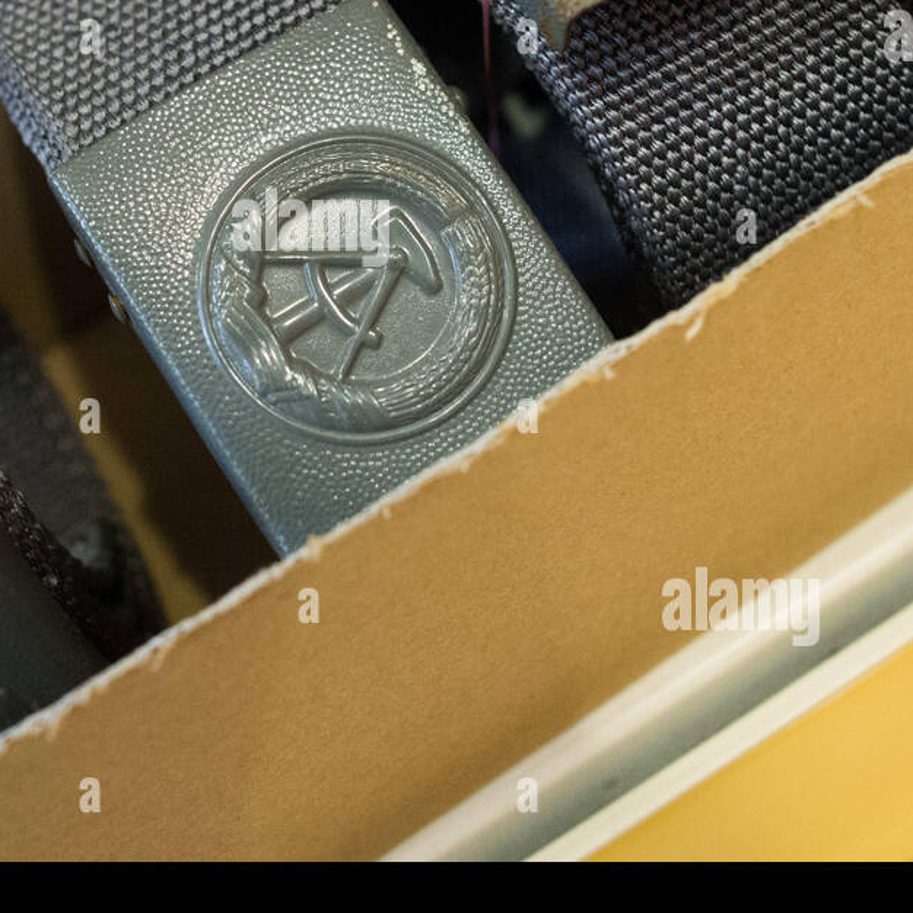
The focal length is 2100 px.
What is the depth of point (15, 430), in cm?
36.1
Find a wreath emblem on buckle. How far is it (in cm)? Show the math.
Position in the image: (359, 285)
Edge pixels: (207, 244), (506, 330)
Apparent span = √((506 − 207)² + (330 − 244)²) = 311 px
Real span ≈ 4.1 cm
Distance from the camera = focal length × real span ÷ apparent span = 2100 × 4.1 ÷ 311 = 27.7 cm
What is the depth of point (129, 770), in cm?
24.7
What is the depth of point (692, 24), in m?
0.285
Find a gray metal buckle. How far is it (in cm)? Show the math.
Position in the image: (327, 269)
Edge pixels: (185, 89), (467, 442)
Apparent span = √((467 − 185)² + (442 − 89)²) = 452 px
Real span ≈ 6.0 cm
Distance from the camera = focal length × real span ÷ apparent span = 2100 × 6.0 ÷ 452 = 27.9 cm
